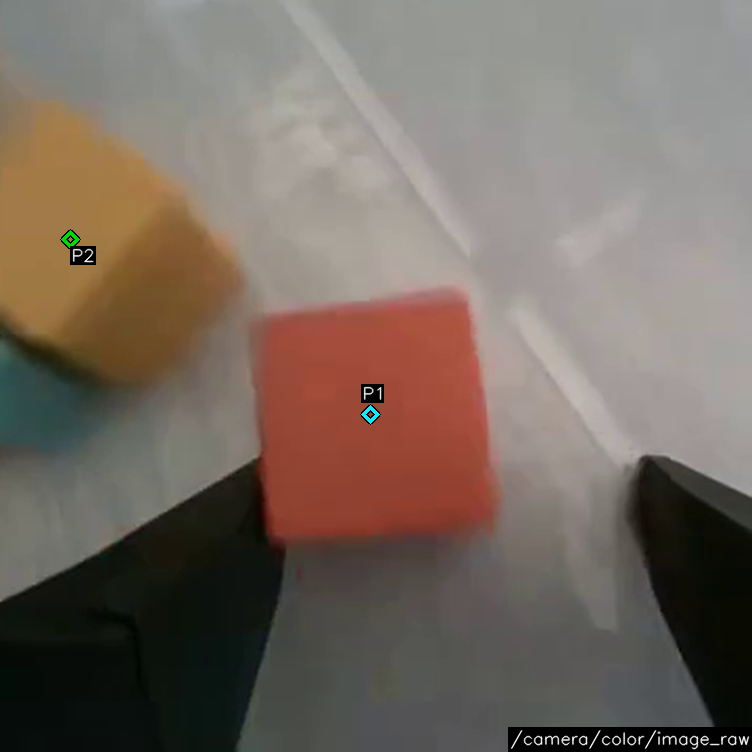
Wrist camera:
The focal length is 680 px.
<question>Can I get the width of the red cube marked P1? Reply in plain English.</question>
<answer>2.9 cm</answer>
